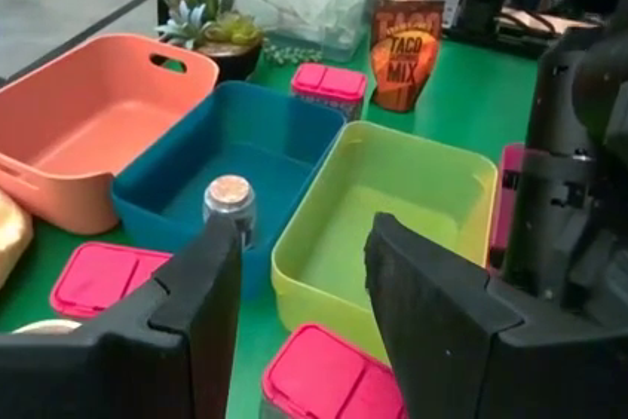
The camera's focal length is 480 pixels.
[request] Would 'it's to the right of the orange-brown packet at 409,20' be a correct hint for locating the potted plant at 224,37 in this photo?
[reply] no
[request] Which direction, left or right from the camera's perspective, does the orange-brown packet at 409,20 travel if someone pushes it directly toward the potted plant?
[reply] left
